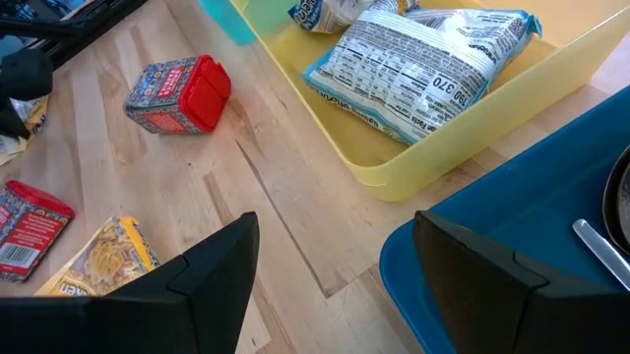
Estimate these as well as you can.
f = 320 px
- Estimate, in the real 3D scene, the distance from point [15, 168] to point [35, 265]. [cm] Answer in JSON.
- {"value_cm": 18.8}
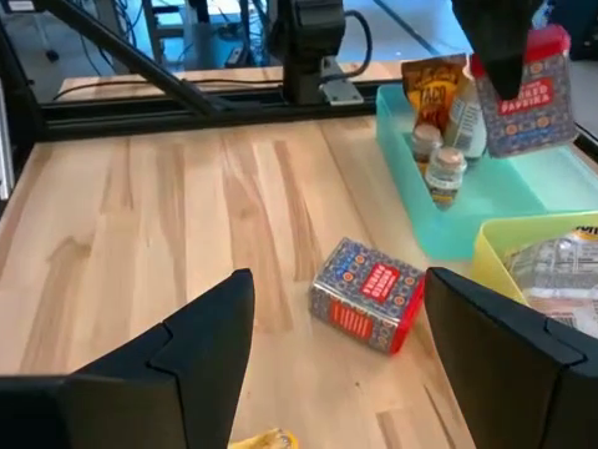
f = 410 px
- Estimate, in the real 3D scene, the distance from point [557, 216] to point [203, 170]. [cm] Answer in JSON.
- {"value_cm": 37.9}
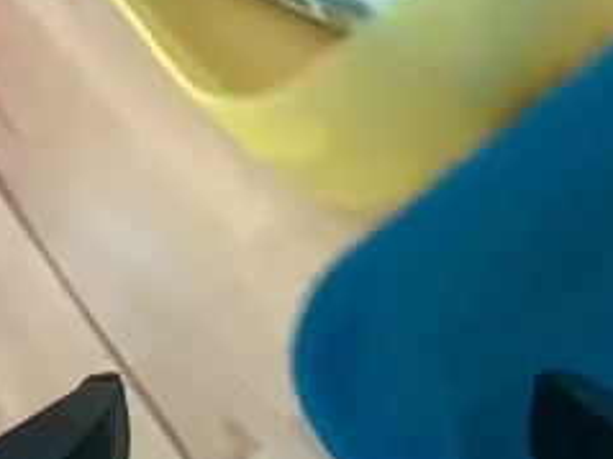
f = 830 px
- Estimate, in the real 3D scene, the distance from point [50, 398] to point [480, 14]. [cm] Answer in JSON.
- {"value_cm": 14.2}
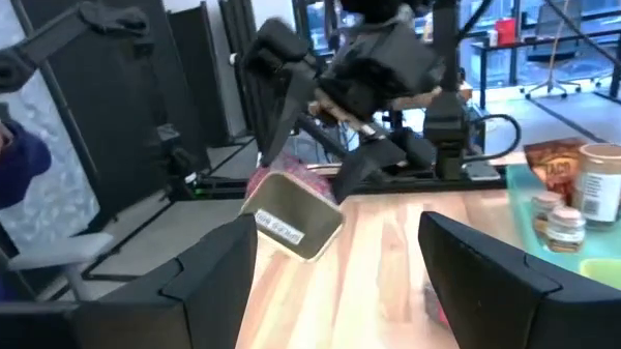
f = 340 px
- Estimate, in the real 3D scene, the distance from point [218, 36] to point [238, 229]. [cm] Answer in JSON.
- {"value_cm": 410.1}
